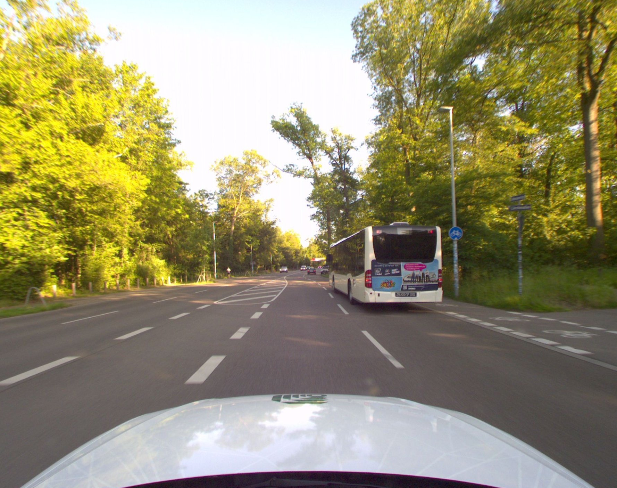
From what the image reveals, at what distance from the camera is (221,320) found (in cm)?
1010

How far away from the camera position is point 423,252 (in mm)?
10282

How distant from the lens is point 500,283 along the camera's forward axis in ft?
45.6

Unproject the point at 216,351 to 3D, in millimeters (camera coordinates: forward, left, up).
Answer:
(6253, 1782, -2042)

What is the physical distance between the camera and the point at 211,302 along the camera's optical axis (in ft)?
51.6

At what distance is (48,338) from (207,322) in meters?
3.81

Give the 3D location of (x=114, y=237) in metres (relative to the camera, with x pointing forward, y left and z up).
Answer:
(27.91, 16.47, 0.49)

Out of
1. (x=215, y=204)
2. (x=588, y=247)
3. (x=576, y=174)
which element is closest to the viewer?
(x=588, y=247)

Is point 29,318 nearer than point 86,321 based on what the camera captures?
No

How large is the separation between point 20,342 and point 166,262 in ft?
109

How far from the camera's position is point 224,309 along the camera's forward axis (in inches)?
510

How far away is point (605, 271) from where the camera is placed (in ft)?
55.3

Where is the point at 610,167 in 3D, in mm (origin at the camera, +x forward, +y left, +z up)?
(25834, -21822, 5397)

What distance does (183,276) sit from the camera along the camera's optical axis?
132 ft

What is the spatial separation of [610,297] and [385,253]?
26.6ft

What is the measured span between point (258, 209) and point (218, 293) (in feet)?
192

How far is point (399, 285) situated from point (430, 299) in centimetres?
103

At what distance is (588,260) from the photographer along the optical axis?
66.0 ft

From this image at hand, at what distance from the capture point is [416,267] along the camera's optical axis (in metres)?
10.3

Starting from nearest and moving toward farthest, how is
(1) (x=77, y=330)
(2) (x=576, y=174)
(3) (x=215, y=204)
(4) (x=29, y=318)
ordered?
(1) (x=77, y=330)
(4) (x=29, y=318)
(2) (x=576, y=174)
(3) (x=215, y=204)

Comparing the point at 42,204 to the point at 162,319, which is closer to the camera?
the point at 162,319

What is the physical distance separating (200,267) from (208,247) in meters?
8.98

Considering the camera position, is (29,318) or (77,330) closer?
(77,330)
